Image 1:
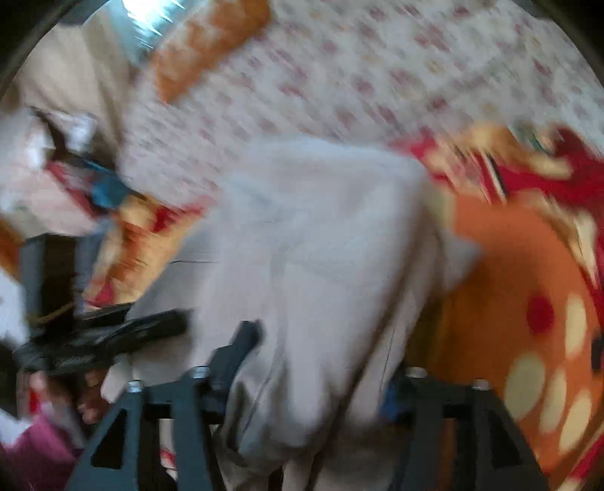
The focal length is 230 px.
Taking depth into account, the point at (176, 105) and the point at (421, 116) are 58.5 cm apart.
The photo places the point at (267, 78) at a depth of 33.3 cm.
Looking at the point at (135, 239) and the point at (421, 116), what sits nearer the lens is the point at (421, 116).
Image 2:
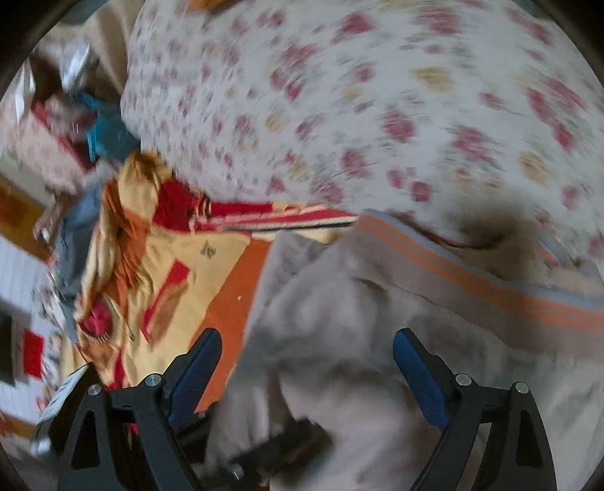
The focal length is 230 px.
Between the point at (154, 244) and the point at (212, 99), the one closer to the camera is the point at (212, 99).
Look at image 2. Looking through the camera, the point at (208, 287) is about 29.9 cm away.
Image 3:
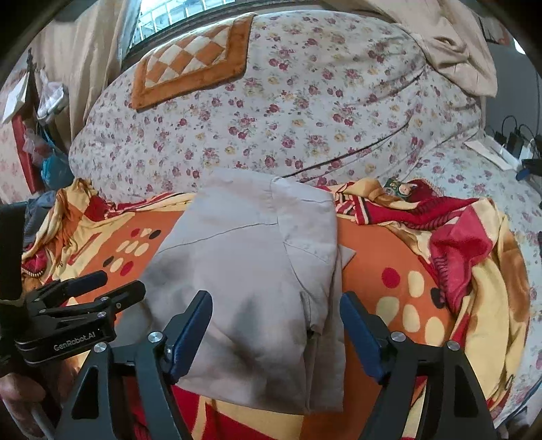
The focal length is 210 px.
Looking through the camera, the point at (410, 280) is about 22.2 cm away.
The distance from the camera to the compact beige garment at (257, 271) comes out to 18.8 cm.
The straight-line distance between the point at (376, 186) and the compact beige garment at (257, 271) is 31.7 cm.
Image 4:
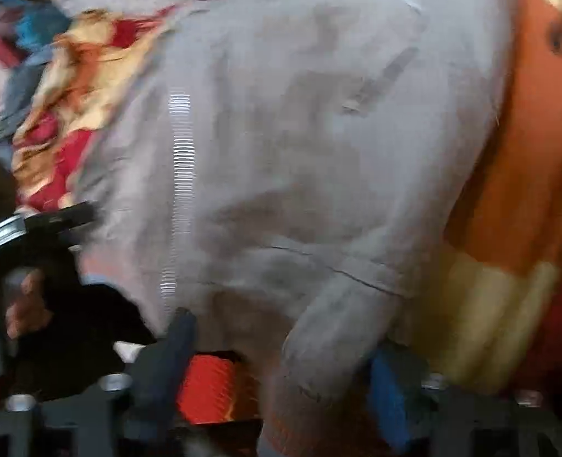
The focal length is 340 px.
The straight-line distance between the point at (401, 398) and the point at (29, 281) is 33.9 cm.
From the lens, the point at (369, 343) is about 10.6 cm away.
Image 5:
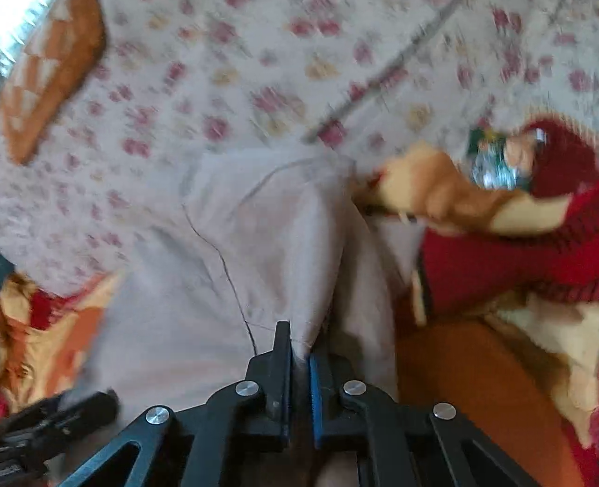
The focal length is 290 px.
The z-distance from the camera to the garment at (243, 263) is 13.7 cm.
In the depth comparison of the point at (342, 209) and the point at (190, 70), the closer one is the point at (342, 209).
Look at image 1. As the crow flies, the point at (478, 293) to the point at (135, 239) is 80.4 cm.
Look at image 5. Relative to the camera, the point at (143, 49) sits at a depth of 26.5 cm.
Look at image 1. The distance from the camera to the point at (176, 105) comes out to 44.4 cm.
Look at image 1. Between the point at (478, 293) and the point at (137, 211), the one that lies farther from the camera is the point at (137, 211).
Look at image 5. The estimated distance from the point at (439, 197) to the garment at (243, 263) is 13.6 cm.
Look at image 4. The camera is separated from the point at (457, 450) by 5.4 cm.
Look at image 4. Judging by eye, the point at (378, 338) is 10.6 cm from the camera.
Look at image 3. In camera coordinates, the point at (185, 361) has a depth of 7.0 cm.
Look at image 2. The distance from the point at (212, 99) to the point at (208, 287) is 27.9 cm.
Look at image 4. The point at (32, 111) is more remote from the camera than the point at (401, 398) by 51.1 cm.
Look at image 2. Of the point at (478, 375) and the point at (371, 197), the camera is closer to the point at (478, 375).
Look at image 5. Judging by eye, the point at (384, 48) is 20.8 cm from the camera.
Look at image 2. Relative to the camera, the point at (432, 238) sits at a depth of 20.2 cm.
